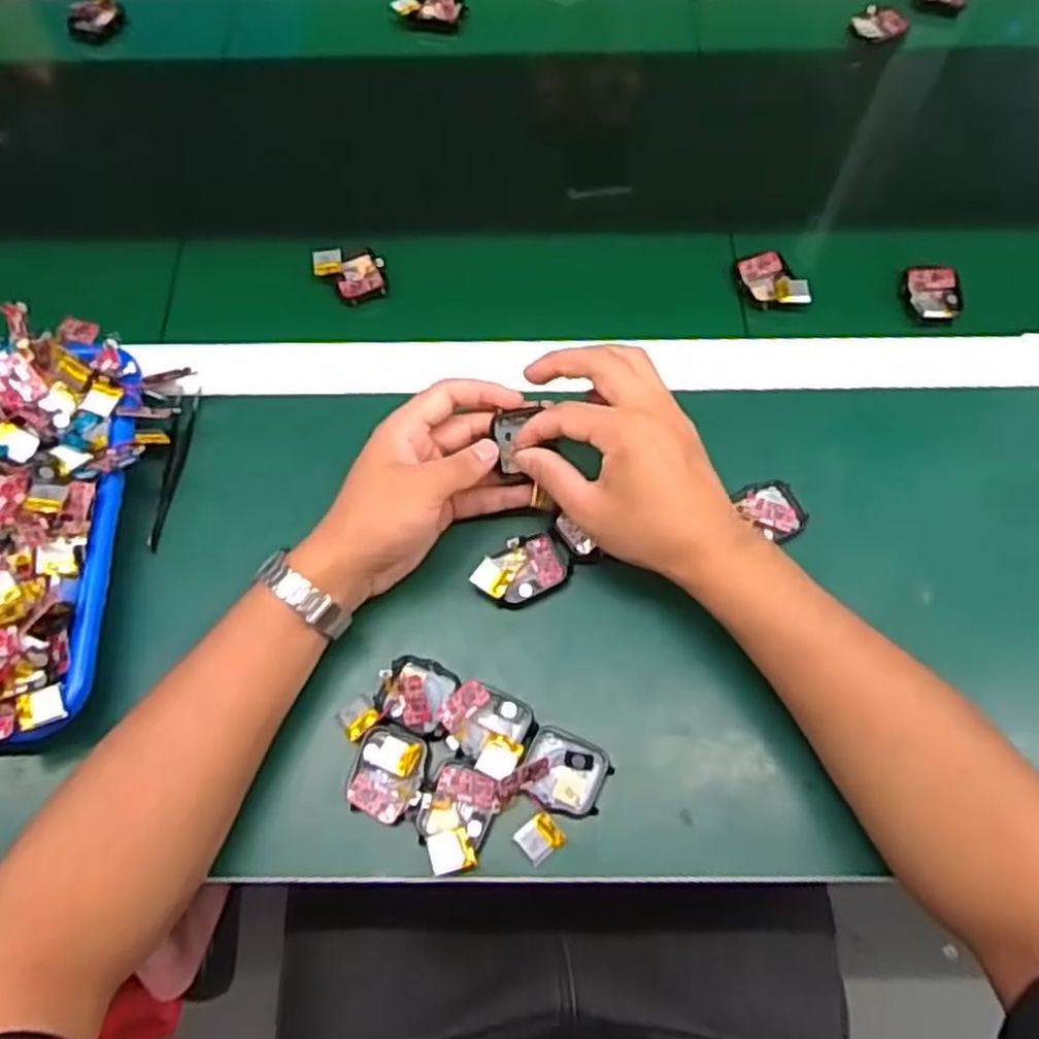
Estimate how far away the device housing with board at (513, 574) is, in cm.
47.4
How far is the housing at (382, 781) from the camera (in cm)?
43.1
